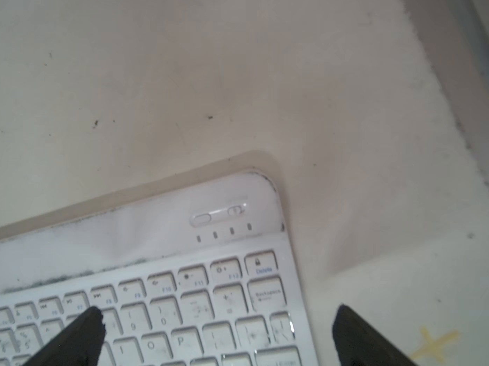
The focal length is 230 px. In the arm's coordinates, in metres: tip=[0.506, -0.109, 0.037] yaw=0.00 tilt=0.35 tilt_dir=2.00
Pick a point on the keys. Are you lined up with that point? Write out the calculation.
Keys: at (178, 309)
Where the gripper would land: (228, 275)
Gap right in the image ≈ -0.028 m
Gap up in the image ≈ -0.022 m
Image right, in the arm's axes = (cos(yaw), sin(yaw)) = (cos(0.00), sin(0.00)) = (1.000, 0.000)
Image up, in the arm's axes = (-sin(yaw), cos(yaw)) = (0.000, 1.000)
Move = gap right * image right + gap up * image up = -0.028 * (1.000, 0.000) + (-0.022) * (0.000, 1.000) = (-0.028, -0.022) m
New position = tip + move = (0.506, -0.109) + (-0.028, -0.022) = (0.478, -0.131) m
Length of the move = sqrt((-0.028)^2 + (-0.022)^2) = 0.036 m
Lined up (within 0.02 m)? 0.036 >= 0.02, so no
